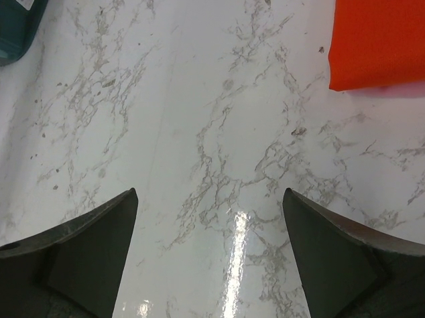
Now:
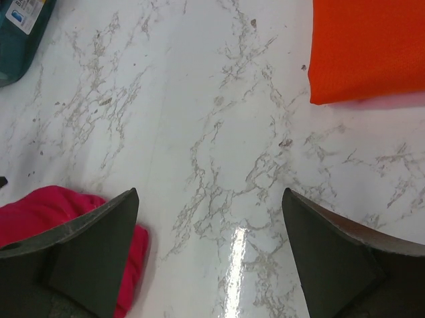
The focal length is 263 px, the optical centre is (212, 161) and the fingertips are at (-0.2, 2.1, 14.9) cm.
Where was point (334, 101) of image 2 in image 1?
[354, 87]
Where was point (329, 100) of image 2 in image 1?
[349, 87]
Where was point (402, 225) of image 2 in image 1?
[423, 224]
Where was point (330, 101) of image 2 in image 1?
[350, 87]
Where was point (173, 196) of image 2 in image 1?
[178, 184]
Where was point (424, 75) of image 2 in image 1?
out of view
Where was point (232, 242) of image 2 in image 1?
[239, 234]
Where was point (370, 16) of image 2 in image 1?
out of view
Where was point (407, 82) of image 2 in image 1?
out of view
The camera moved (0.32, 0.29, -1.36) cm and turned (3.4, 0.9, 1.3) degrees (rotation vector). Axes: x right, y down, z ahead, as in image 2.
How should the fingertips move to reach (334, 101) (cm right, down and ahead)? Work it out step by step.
Match in image 1: (354, 87)
Lens distortion: small, but there's too little parallax to triangulate reliably
Depth by eye ≈ 20.5 cm
Right of the camera = (x − centre x) × depth / focal length = (334 − 212) × 20.5 / 263 = 9.5 cm
Down from the camera = (y − centre y) × depth / focal length = (101 − 161) × 20.5 / 263 = -4.7 cm
Offset = (right, down, depth) − fingertips = (9.5, -4.7, 20.5) − (-0.2, 2.1, 14.9) = (9.7, -6.8, 5.6) cm
Would the fingertips close on that exact spot? no
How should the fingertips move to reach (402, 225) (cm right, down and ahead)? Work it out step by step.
Match in image 1: (423, 224)
Lens distortion: small
Without the rotation = (423, 224) rotated by (-3.4, -0.9, -1.3) degrees = (421, 235)
Disparity in x = 421 − 402 = 19 px
Pixels from centre = 421 − 212 = 209 px
Depth = (focal length × move right − pixels from centre × move ahead) / disparity = (263 × 0.32 − 209 × (-1.36)) / 19 = (84.16 − (-284.24)) / 19 = 368.4 / 19 = 19.4 cm
Right of the camera ≈ 14.2 cm
Down from the camera ≈ 4.9 cm
Offset = (right, down, depth) − fingertips = (14.2, 4.9, 19.4) − (-0.2, 2.1, 14.9) = (14.4, 2.8, 4.5) cm
Would the fingertips close on that exact spot? no
